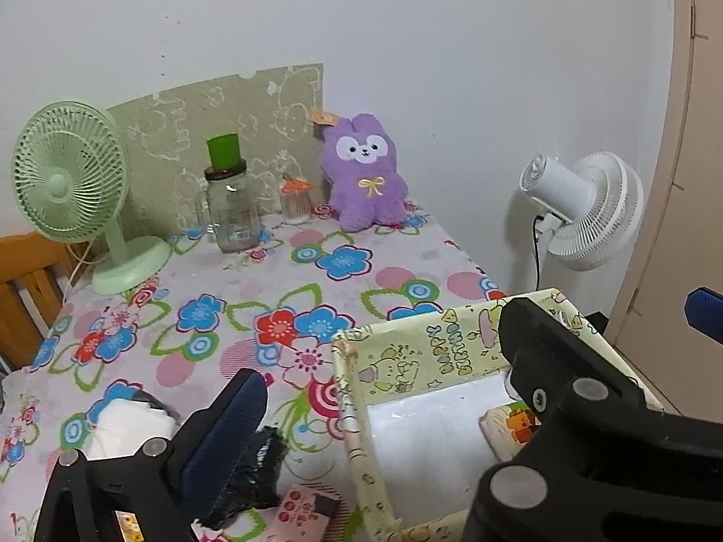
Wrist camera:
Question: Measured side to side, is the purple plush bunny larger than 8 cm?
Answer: Yes

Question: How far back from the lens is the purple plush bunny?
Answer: 59.0 cm

